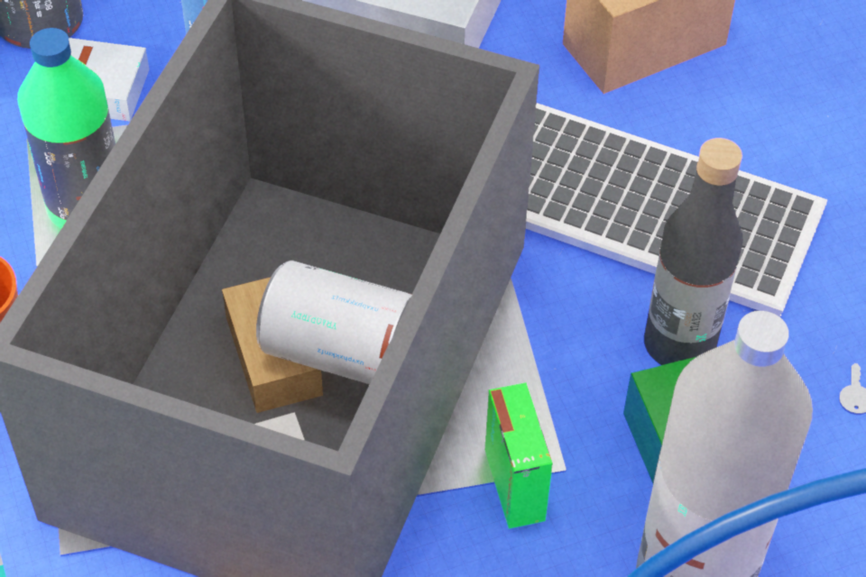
<question>What's the depth of point column 400, row 32 in this frame in m? A rough figure will do.</question>
<answer>1.3</answer>
<question>The can at column 327, row 320 and the bottle at column 64, row 123: distance in m? A rough figure will do.</question>
<answer>0.3</answer>
<question>What's the z-distance of the can at column 327, row 320 from the camera in m? A rough figure will do.</question>
<answer>1.3</answer>
<question>At what distance from the camera does point column 155, row 279 appear in m? A rough figure will do.</question>
<answer>1.4</answer>
<question>I want to know how far point column 390, row 503 is from the camera. (in m) A rough figure will do.</question>
<answer>1.2</answer>
<question>Checking: how far is the bottle at column 64, row 123 from my camera right now in m? A rough figure will do.</question>
<answer>1.4</answer>
<question>Estimate the true distance between point column 351, row 549 and point column 155, row 279. (in m) A rough figure will do.</question>
<answer>0.3</answer>
<question>Give me the direct distance from point column 370, row 161 to point column 823, row 270. (in m) A rough figure will do.</question>
<answer>0.4</answer>
